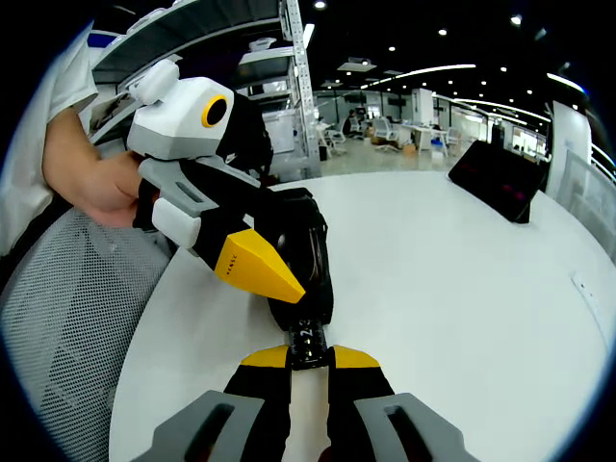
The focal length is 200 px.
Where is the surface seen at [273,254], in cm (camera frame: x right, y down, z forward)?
(-2.1, 0.6, 11.4)

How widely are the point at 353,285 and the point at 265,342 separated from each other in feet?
0.324

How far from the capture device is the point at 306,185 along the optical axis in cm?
46.2

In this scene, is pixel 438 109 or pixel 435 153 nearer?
pixel 435 153

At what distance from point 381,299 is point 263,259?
121 millimetres

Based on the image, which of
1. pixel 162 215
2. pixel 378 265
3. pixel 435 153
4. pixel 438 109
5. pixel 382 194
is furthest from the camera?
pixel 438 109

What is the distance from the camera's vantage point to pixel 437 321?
142 millimetres

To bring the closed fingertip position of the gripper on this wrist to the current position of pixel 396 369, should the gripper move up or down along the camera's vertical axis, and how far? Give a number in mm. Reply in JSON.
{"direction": "down", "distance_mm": 29}

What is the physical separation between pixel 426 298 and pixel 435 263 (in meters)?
0.057

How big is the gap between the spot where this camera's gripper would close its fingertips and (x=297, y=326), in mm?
16

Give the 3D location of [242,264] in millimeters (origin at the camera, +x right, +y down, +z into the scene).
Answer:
(-36, 11, 101)

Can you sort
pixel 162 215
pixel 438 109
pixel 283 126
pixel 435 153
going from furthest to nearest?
1. pixel 438 109
2. pixel 435 153
3. pixel 283 126
4. pixel 162 215

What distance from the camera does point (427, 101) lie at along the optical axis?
3.673 meters

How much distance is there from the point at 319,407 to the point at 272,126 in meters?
1.216

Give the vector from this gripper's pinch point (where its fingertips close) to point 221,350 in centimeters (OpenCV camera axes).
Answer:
(-8.0, 2.8, 1.8)

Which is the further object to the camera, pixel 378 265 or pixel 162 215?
pixel 378 265

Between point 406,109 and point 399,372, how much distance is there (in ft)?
20.582

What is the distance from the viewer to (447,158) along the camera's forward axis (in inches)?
124.05

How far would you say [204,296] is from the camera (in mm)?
198

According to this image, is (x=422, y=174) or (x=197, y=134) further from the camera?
(x=422, y=174)

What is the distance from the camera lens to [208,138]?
116mm

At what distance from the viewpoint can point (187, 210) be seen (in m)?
0.088

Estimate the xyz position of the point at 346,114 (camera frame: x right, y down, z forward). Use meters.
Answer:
(0.983, -3.611, 4.778)

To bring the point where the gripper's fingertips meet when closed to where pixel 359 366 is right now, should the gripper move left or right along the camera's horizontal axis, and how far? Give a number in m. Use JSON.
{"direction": "right", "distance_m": 0.018}

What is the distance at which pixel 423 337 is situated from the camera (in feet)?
0.441

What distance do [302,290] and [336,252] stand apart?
0.413 feet

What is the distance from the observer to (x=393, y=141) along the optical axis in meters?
3.880
